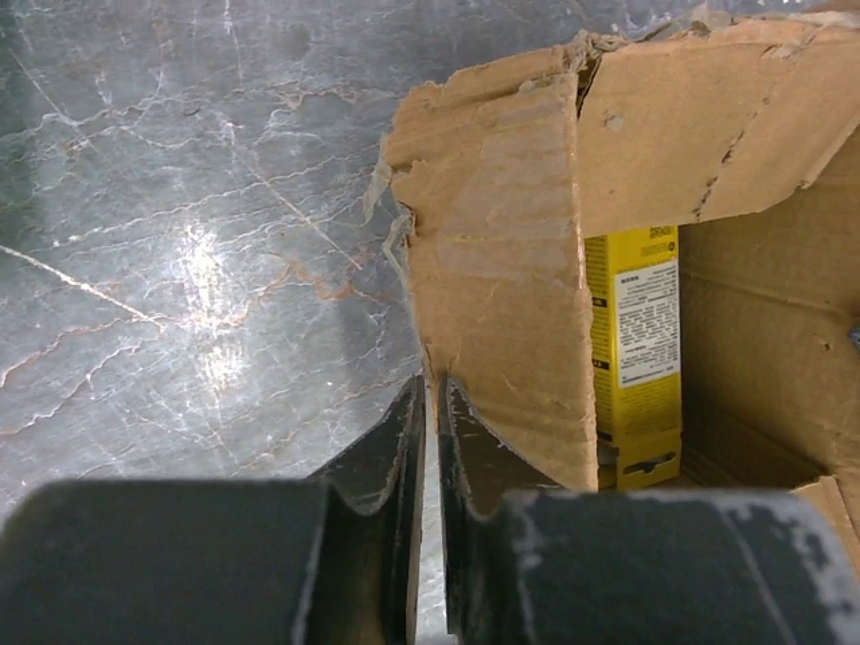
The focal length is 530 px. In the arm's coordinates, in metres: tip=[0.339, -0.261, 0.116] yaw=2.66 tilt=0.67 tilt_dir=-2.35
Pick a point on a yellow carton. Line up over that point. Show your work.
Yellow carton: pixel (632, 265)
Spot straight below the gripper: (383, 315)
Offset right in the image: about 0.099 m
Offset up in the image: about 0.026 m
Image right, in the arm's axes = (cos(yaw), sin(yaw)) = (cos(2.66), sin(2.66)) = (-0.886, 0.463)
Image up, in the arm's axes = (-sin(yaw), cos(yaw)) = (-0.463, -0.886)
Move = offset right * image right + offset up * image up = 0.099 * (-0.886, 0.463) + 0.026 * (-0.463, -0.886) = (-0.100, 0.023) m
Goal = tip + move = (0.339, -0.261) + (-0.100, 0.023) = (0.239, -0.238) m
Length of the move = sqrt((-0.100)^2 + 0.023^2) = 0.103 m
Lined up before moving (within 0.02 m)? 0.103 >= 0.02, so no
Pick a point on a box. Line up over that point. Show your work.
Box: pixel (715, 133)
Spot straight below the gripper: (383, 315)
Offset right in the image: about 0.068 m
Offset up in the image: about 0.069 m
Image right, in the arm's axes = (cos(yaw), sin(yaw)) = (cos(2.66), sin(2.66)) = (-0.886, 0.463)
Image up, in the arm's axes = (-sin(yaw), cos(yaw)) = (-0.463, -0.886)
Move = offset right * image right + offset up * image up = 0.068 * (-0.886, 0.463) + 0.069 * (-0.463, -0.886) = (-0.092, -0.030) m
Goal = tip + move = (0.339, -0.261) + (-0.092, -0.030) = (0.247, -0.291) m
Length of the move = sqrt((-0.092)^2 + (-0.030)^2) = 0.097 m
Lined up before moving (within 0.02 m)? 0.097 >= 0.02, so no
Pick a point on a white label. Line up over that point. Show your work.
White label: pixel (647, 292)
Spot straight below the gripper: (383, 315)
Offset right in the image: about 0.108 m
Offset up in the image: about 0.014 m
Image right, in the arm's axes = (cos(yaw), sin(yaw)) = (cos(2.66), sin(2.66)) = (-0.886, 0.463)
Image up, in the arm's axes = (-sin(yaw), cos(yaw)) = (-0.463, -0.886)
Move = offset right * image right + offset up * image up = 0.108 * (-0.886, 0.463) + 0.014 * (-0.463, -0.886) = (-0.102, 0.038) m
Goal = tip + move = (0.339, -0.261) + (-0.102, 0.038) = (0.237, -0.223) m
Length of the move = sqrt((-0.102)^2 + 0.038^2) = 0.109 m
Lined up before moving (within 0.02 m)? 0.109 >= 0.02, so no
